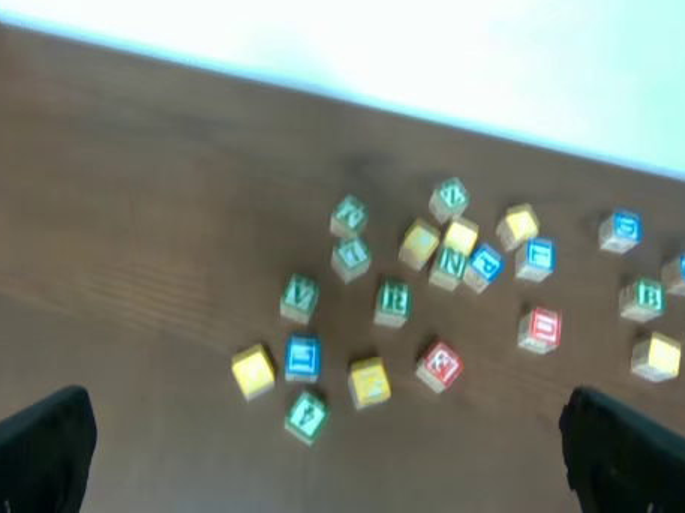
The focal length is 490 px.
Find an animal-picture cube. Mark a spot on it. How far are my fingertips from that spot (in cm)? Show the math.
Where the fingertips would meet: at (319, 416), depth ≈ 9.5 cm
Animal-picture cube: at (348, 218), depth ≈ 52.2 cm
Ahead = object depth − fingertip depth = 52.2 − 9.5 = 42.7 cm
Right of the fingertips ≈ 2.7 cm
Down from the fingertips ≈ -6.1 cm
Total distance = √(ahead² + right² + down²) = √(42.7² + 2.7² + (-6.1)²) = 43.2 cm
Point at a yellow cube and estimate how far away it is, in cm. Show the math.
Location: (252, 368)
Opposite edges: (237, 378), (270, 364)
Apparent size = √((270 − 237)² + (378 − 364)²) = 36 px
Physical size ≈ 3.2 cm
Distance from the camera = focal length × physical size ÷ apparent size = 490 × 3.2 ÷ 36 = 43.6 cm
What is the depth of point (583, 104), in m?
0.565
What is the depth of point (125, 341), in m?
0.473
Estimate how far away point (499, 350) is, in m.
0.501
